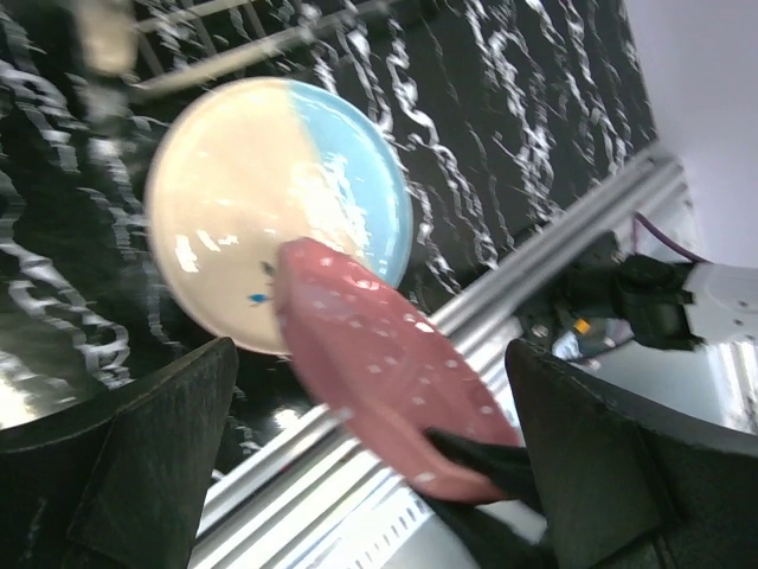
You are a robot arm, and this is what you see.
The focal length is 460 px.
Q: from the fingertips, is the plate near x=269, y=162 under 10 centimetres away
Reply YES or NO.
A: NO
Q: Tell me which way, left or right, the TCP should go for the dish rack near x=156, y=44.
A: From what I can see, left.
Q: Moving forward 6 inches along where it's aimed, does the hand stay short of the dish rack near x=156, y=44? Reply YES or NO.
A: YES
